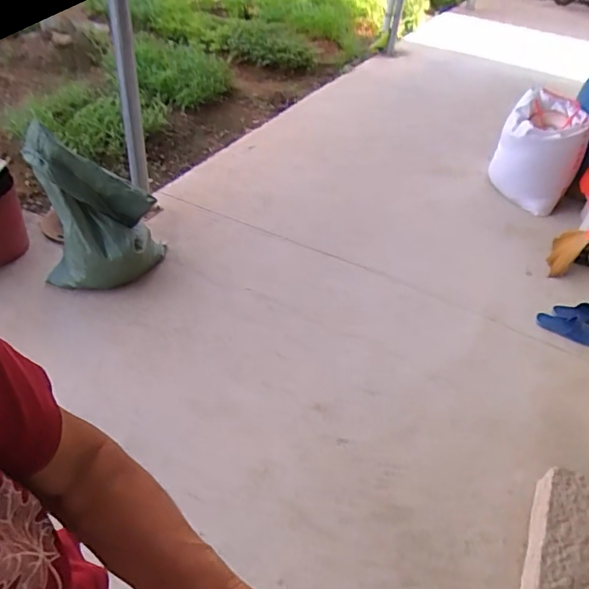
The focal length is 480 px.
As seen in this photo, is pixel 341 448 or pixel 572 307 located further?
pixel 572 307

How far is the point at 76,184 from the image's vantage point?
1.660 meters

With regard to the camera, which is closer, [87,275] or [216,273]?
[87,275]

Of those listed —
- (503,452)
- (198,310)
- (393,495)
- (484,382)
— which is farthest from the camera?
(198,310)

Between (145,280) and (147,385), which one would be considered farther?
(145,280)

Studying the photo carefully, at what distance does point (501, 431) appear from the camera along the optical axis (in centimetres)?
157.2

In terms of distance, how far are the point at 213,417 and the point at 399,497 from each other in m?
0.607

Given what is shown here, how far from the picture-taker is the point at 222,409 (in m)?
1.542

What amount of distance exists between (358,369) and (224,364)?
18.46 inches

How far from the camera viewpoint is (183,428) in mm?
1461

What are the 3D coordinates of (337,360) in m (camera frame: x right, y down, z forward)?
(0.156, 0.238, 1.716)

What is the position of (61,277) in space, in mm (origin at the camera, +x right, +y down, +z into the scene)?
(-896, -64, 1836)

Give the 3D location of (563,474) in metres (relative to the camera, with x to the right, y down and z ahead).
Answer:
(0.752, 0.504, 1.339)

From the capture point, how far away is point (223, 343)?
5.756 feet

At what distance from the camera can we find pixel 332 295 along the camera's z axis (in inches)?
77.85

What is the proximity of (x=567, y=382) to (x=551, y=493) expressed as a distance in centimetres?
57.3

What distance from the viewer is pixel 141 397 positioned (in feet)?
4.985

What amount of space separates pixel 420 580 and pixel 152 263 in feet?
4.941

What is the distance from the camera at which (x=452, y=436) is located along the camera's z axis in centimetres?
152.3

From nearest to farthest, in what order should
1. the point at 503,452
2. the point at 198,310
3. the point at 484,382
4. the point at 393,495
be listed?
the point at 393,495, the point at 503,452, the point at 484,382, the point at 198,310

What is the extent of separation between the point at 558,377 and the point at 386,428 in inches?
28.45

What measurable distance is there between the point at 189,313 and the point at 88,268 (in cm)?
41.3

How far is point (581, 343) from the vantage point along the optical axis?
192.7 centimetres
